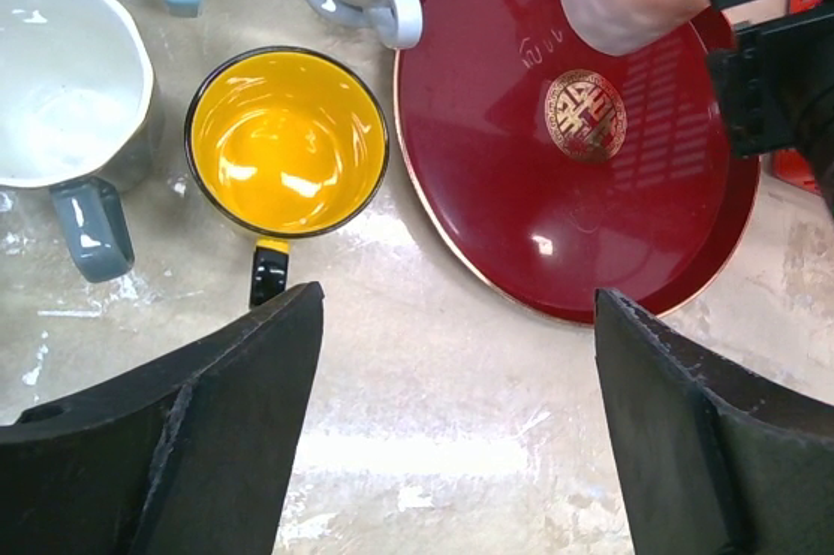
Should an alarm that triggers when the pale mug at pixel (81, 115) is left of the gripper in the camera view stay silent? no
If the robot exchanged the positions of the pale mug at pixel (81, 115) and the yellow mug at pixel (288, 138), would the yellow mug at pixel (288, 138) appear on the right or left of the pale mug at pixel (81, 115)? left
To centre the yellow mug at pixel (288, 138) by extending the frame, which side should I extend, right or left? left
